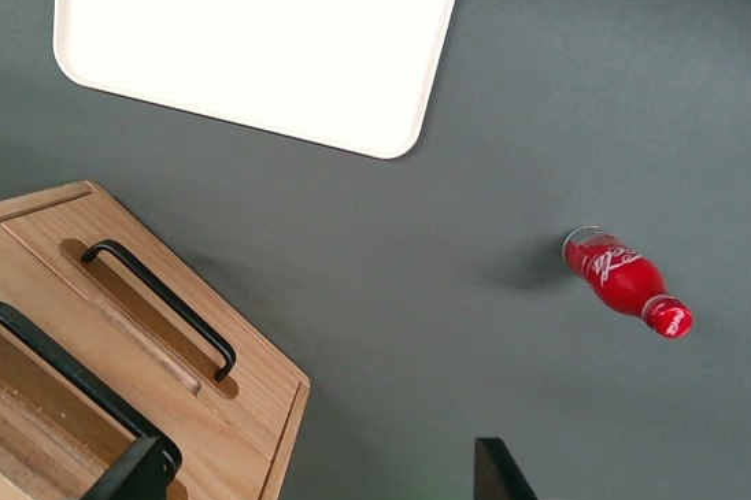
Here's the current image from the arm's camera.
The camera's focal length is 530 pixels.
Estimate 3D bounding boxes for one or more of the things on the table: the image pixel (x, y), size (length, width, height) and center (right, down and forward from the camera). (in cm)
1. red soda bottle: [628, 282], [4.4, 4.1, 18.8], [21.3, 1.9, 48.8] cm

